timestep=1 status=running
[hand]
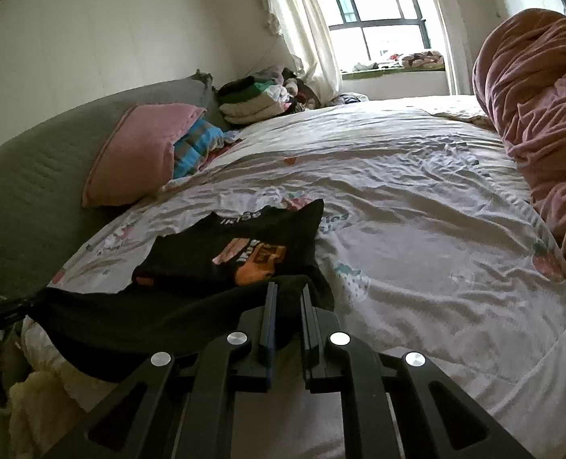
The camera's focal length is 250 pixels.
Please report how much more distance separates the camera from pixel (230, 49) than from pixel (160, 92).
Approximately 1004 millimetres.
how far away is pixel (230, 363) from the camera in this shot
Approximately 65 millimetres.
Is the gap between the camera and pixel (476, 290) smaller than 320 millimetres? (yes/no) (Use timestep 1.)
Yes.
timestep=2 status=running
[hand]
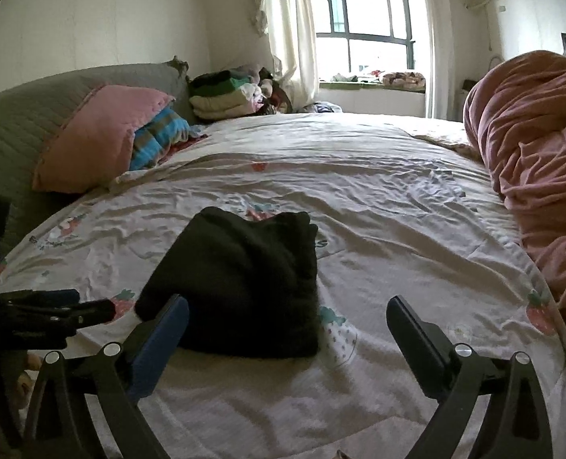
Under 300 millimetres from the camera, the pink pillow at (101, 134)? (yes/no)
No.
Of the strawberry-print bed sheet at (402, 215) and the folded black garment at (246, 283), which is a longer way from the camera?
The strawberry-print bed sheet.
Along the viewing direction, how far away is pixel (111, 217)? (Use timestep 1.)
Approximately 888 millimetres.
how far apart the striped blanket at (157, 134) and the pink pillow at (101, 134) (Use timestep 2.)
Approximately 240 millimetres.
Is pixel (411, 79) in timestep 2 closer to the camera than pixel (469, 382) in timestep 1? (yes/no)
No.
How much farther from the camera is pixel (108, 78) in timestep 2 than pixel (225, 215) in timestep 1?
314 millimetres.
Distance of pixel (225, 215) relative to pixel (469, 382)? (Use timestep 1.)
Approximately 565 millimetres.
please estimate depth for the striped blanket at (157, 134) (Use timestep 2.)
Approximately 824 millimetres.
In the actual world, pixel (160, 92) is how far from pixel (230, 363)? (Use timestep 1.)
Approximately 1793 millimetres.
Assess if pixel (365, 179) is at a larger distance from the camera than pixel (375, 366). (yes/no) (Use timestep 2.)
Yes.
